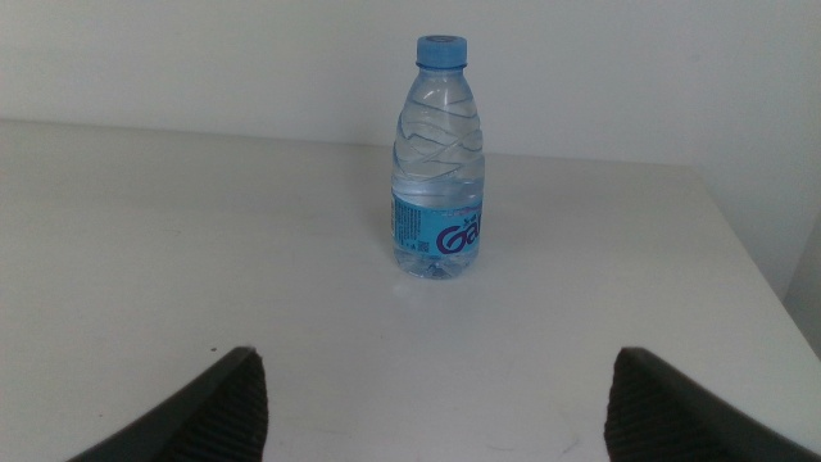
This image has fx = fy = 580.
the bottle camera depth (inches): 15.1
